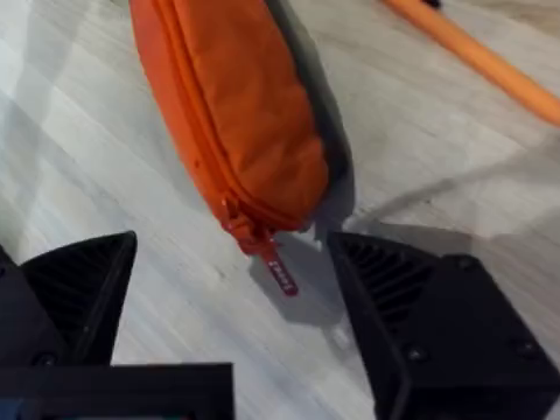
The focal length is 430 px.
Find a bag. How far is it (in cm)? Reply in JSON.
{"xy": [230, 97], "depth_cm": 19.0}
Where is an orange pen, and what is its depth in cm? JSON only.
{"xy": [480, 57], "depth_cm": 20.4}
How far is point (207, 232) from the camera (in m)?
0.310
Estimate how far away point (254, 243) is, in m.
0.199
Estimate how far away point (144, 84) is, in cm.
33.3
